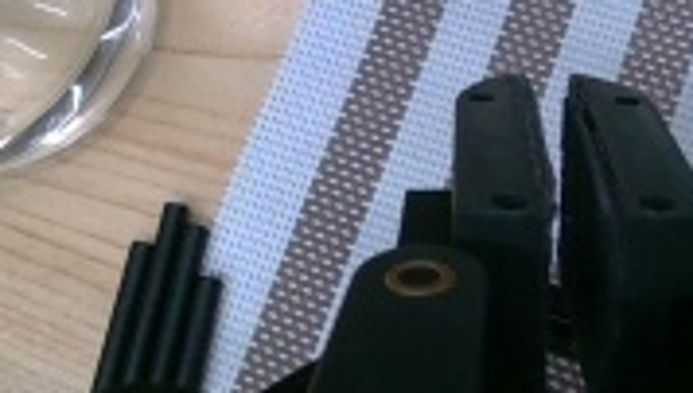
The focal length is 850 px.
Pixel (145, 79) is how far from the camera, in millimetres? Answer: 167 millimetres.
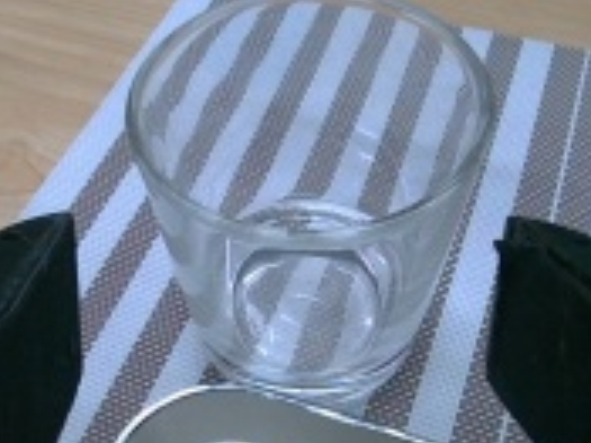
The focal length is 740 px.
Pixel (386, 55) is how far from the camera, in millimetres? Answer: 173 millimetres.
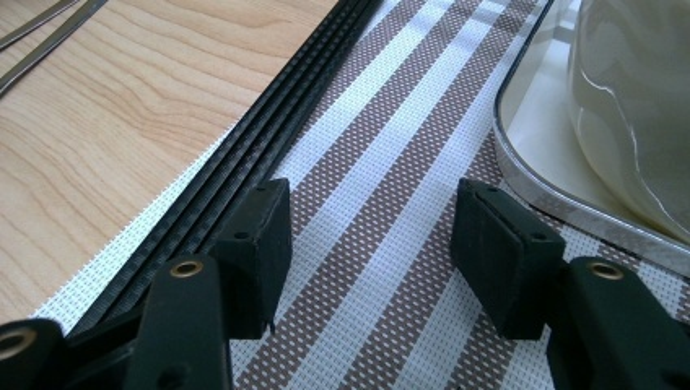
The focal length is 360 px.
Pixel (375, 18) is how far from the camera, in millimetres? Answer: 166 millimetres.
